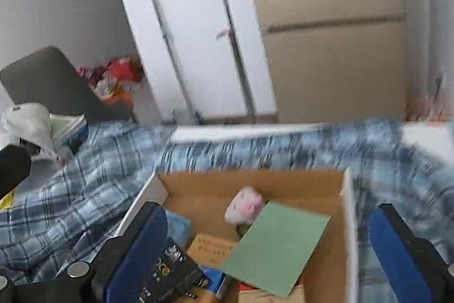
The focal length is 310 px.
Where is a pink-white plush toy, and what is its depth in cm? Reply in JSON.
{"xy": [245, 204], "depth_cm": 32.5}
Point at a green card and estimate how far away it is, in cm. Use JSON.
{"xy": [277, 250], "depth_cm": 26.6}
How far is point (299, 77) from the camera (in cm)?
115.2
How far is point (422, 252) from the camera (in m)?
0.079
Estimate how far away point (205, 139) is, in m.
0.503
